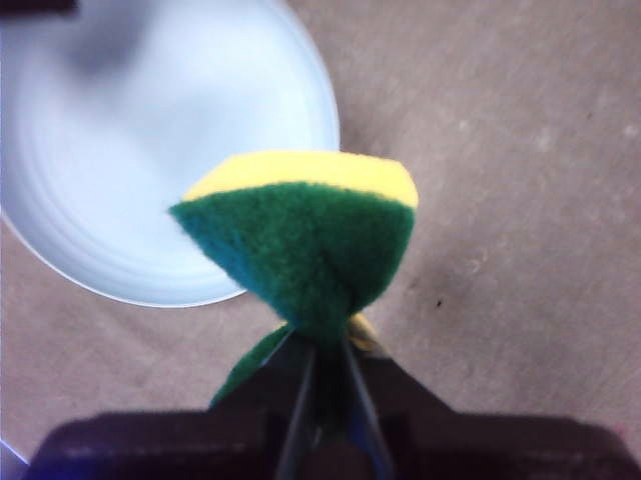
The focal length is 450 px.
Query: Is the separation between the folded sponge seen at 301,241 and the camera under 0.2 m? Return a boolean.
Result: true
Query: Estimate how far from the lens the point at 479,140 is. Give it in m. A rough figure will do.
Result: I'd estimate 0.41 m.
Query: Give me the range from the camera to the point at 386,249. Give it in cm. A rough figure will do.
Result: Somewhere near 12 cm.
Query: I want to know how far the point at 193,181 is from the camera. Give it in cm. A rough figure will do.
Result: Roughly 34 cm from the viewpoint.
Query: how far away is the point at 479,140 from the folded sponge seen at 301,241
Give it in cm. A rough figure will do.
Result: Approximately 34 cm.
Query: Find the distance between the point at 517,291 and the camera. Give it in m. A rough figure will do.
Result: 0.36 m from the camera.
